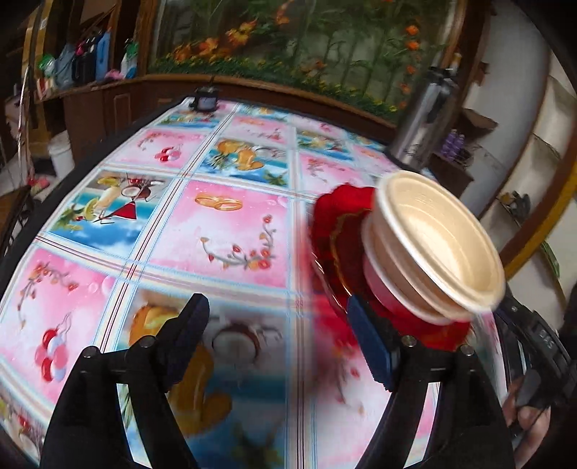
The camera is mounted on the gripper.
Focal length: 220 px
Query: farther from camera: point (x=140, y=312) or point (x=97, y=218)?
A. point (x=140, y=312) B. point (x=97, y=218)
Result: B
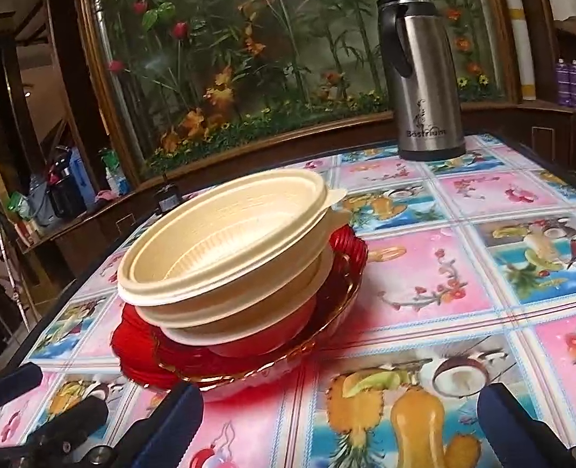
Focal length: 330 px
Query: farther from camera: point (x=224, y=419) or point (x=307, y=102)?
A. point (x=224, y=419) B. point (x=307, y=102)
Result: B
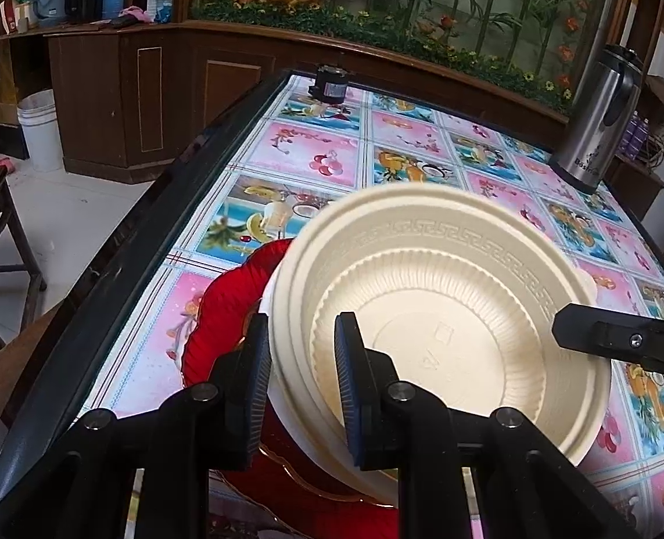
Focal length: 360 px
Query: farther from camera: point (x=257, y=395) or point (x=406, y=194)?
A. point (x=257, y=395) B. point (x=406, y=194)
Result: B
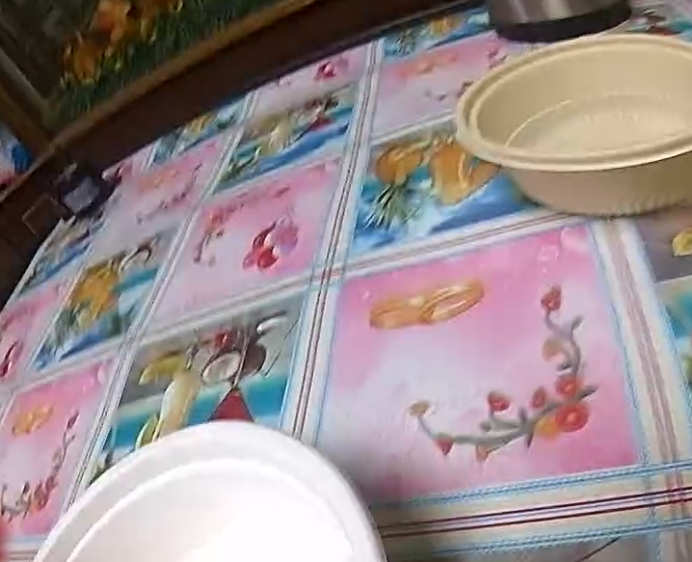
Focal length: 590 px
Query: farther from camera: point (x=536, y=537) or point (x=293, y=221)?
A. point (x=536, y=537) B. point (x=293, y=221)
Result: B
